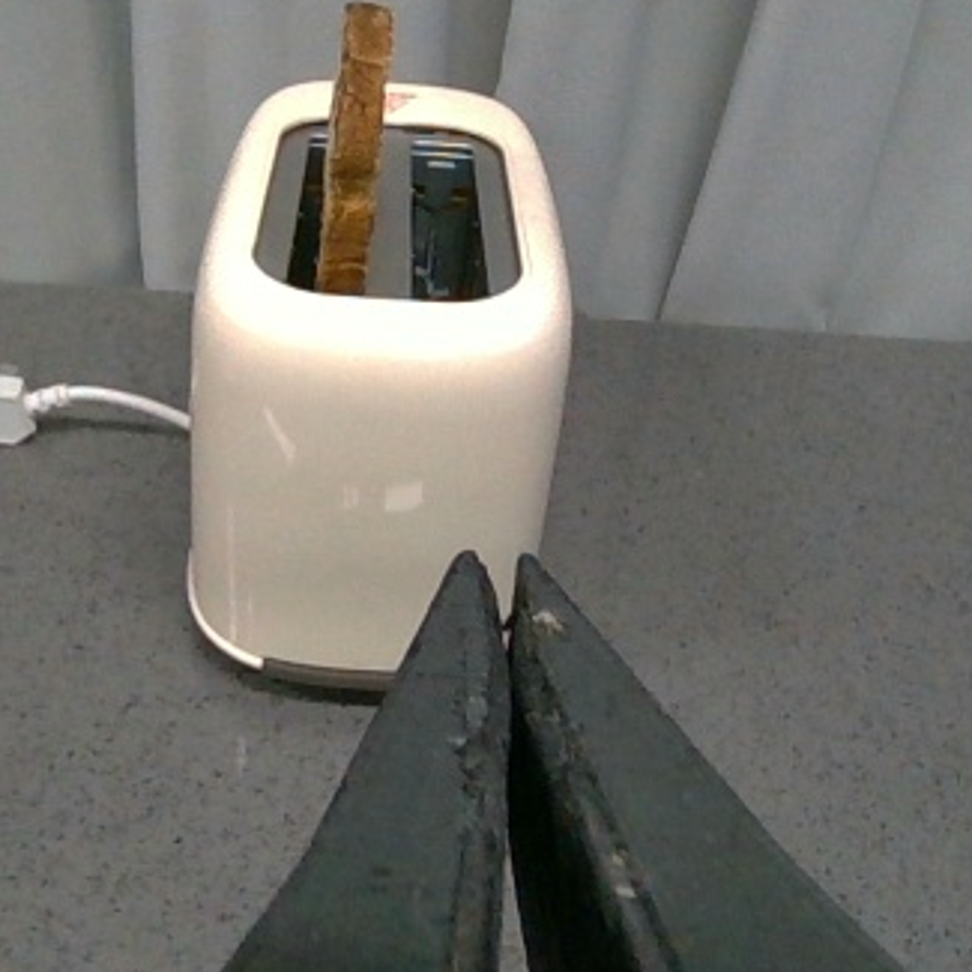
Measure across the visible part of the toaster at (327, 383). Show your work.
Real size ≈ 12.0 cm
Endpoints: (193, 379), (564, 392)
Size in pixels = √((564 - 193)² + (392 - 379)²) = 371 px
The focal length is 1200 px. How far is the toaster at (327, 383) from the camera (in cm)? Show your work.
Depth = focal length · real size / size in pixels = 1200 · 12.0 / 371 = 38.8 cm
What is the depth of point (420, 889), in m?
0.064
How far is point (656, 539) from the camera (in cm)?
53.5
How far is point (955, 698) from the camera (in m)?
0.465
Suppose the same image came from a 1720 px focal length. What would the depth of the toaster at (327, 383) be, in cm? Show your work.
Depth = focal length · real size / size in pixels = 1720 · 12.0 / 371 = 55.6 cm
